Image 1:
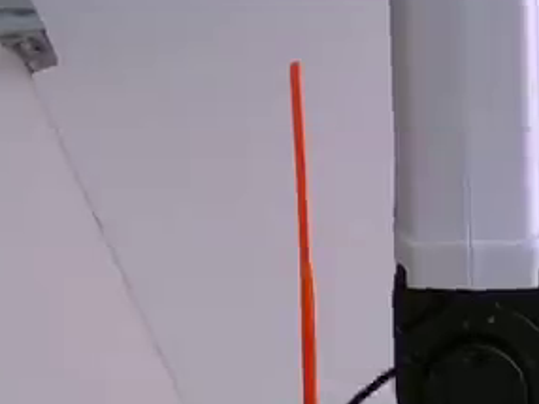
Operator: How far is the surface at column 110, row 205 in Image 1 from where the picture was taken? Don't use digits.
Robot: Eight hundred sixty-nine millimetres.
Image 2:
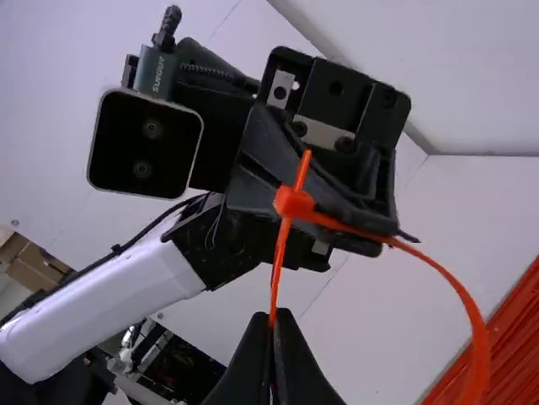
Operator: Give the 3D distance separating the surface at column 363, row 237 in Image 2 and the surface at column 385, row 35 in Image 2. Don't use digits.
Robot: Six hundred ninety-three millimetres.
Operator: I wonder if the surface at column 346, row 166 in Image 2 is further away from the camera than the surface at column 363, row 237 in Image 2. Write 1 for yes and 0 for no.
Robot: 1
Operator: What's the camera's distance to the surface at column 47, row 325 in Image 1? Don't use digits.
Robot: Seven hundred sixteen millimetres.
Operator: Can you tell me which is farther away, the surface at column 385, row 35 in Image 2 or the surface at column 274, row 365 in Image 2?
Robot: The surface at column 385, row 35 in Image 2.
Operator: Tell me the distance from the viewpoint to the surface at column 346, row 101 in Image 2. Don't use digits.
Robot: One hundred fifty-one millimetres.
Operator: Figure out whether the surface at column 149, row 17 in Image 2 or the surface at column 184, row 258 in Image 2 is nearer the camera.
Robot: The surface at column 184, row 258 in Image 2.
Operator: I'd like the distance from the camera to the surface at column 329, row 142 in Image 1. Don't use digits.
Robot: Eight hundred fifteen millimetres.
